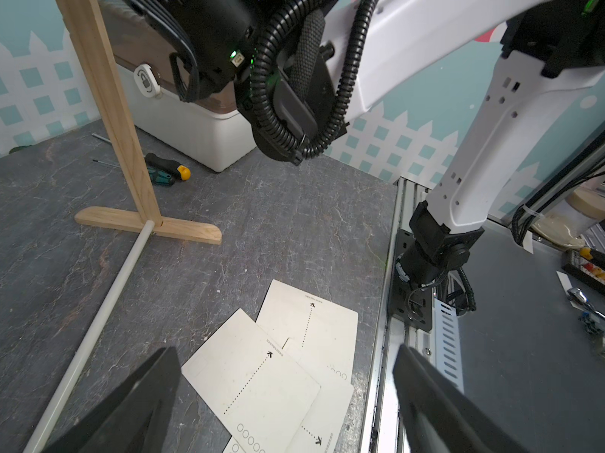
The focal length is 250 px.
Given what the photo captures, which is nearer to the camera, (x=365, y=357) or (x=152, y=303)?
(x=152, y=303)

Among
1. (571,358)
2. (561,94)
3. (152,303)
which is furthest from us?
(571,358)

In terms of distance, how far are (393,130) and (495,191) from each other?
0.377m

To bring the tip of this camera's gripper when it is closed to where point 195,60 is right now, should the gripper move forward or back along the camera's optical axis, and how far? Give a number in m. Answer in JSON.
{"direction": "forward", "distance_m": 0.039}

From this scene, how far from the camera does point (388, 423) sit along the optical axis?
0.320 m

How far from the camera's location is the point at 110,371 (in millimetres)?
272

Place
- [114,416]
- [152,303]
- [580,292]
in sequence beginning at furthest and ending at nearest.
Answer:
[580,292] > [152,303] > [114,416]

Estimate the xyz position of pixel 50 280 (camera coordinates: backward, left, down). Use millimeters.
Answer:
(-312, 333, 67)

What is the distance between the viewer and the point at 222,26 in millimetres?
125

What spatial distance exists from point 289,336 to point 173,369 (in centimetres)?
27.4

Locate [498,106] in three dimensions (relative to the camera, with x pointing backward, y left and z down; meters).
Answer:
(-0.266, -0.196, -0.113)

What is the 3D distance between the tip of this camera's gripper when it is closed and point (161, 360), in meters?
0.043

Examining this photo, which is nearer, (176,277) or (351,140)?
(176,277)

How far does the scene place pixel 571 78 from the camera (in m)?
0.224

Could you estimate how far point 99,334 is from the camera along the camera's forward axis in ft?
0.913

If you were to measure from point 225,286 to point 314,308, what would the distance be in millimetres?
138

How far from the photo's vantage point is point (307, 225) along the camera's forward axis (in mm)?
501

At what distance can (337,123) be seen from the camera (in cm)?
17.6

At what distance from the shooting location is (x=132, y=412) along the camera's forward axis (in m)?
0.067

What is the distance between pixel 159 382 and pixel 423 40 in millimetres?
224

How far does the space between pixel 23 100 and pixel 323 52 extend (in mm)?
634

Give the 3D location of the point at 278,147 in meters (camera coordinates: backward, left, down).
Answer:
(-0.175, 0.017, -0.052)

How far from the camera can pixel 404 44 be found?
0.553ft

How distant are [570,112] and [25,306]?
3.063 feet

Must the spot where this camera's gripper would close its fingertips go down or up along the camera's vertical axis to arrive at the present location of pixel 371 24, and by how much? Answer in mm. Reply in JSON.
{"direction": "up", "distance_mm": 168}

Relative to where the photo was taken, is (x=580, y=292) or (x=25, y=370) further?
(x=580, y=292)

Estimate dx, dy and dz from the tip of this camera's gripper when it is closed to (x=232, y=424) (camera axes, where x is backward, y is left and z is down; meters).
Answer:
(-0.176, 0.069, 0.151)
